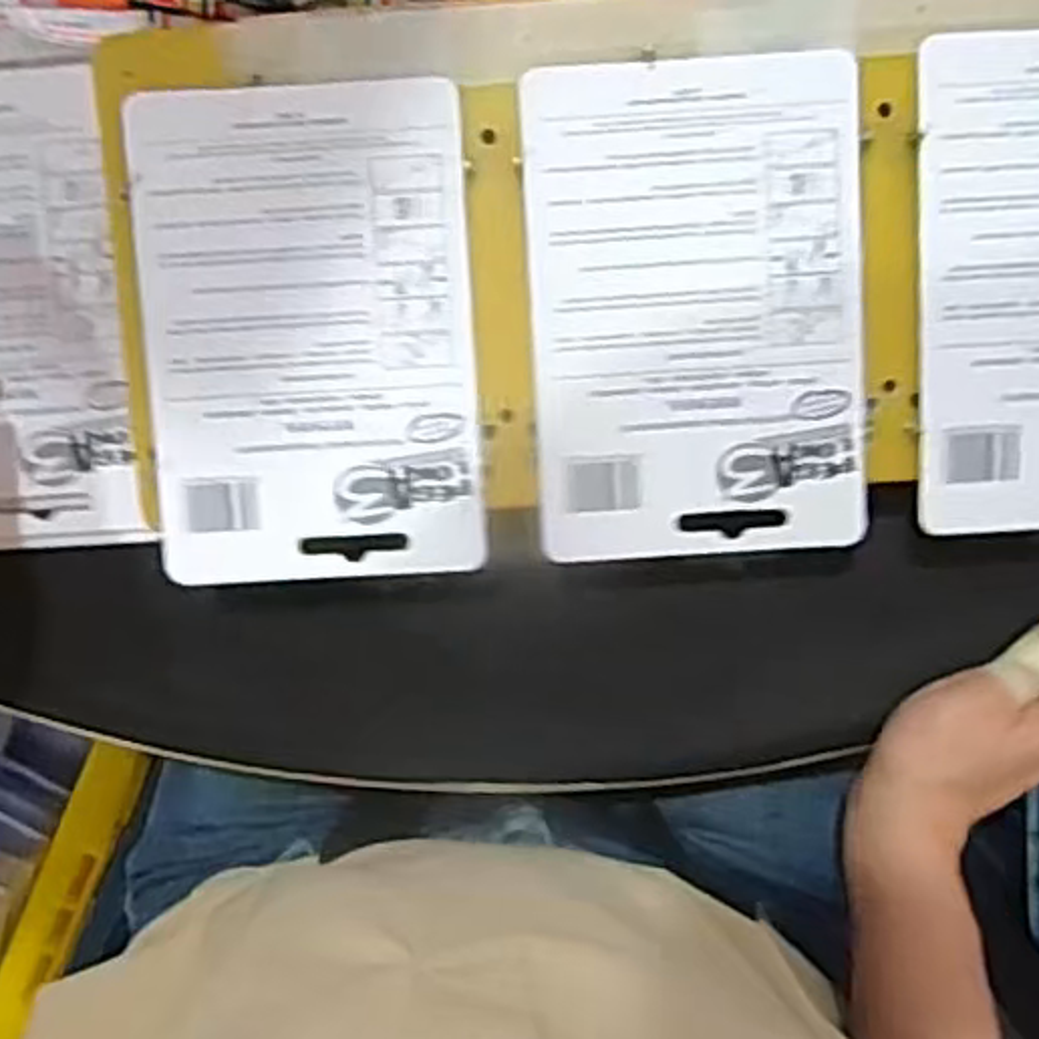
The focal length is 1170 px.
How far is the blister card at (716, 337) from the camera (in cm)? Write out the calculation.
Opposite edges: (693, 57), (693, 553)
Physical size ≈ 16.6 cm
Size in pixels = 553 − 57 = 496 px
Depth = focal length × physical size / size in pixels = 1170 × 16.6 / 496 = 39.2 cm
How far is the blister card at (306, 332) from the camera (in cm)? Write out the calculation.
Opposite edges: (303, 84), (303, 579)
Physical size ≈ 16.7 cm
Size in pixels = 579 − 84 = 495 px
Depth = focal length × physical size / size in pixels = 1170 × 16.7 / 495 = 39.5 cm
